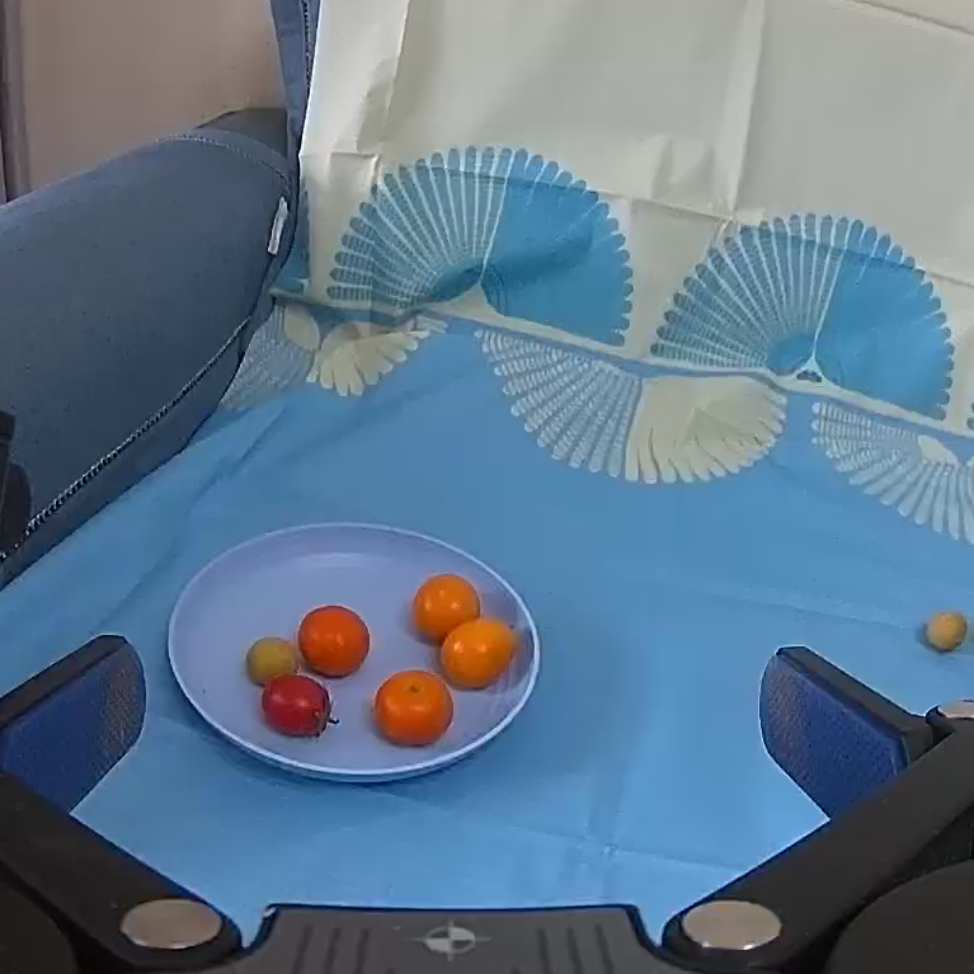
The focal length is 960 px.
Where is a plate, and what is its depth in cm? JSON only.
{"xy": [262, 586], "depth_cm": 52.7}
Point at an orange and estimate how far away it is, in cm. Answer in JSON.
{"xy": [410, 706], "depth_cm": 43.8}
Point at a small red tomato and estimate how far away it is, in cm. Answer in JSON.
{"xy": [290, 700], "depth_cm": 43.8}
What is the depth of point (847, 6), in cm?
69.4
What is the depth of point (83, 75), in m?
1.055
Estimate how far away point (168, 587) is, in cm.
52.9
